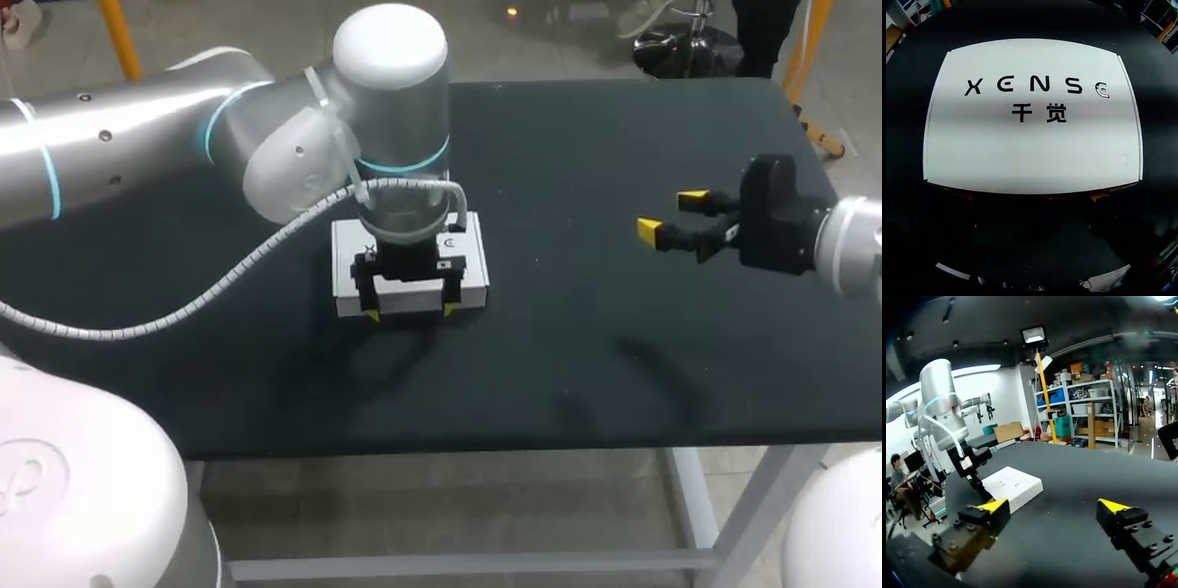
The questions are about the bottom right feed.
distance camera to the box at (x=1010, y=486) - 0.4 m
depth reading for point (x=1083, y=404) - 2.6 m
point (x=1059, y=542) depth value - 0.2 m
